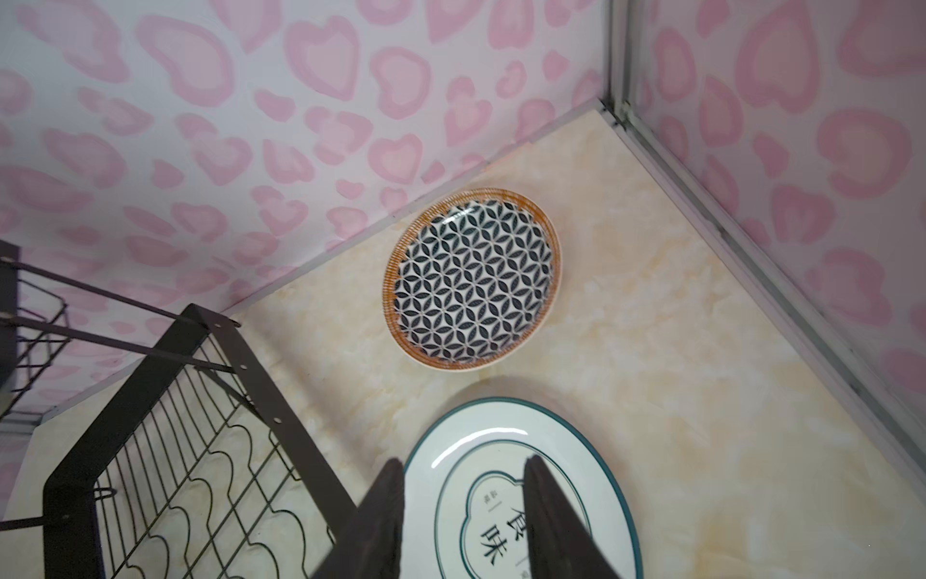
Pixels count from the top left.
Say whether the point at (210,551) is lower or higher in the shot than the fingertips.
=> In the shot, the point at (210,551) appears lower than the fingertips.
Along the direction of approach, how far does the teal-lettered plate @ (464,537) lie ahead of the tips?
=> About 104 mm along the axis.
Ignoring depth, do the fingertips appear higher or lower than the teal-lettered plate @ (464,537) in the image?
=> The fingertips are higher in the image.
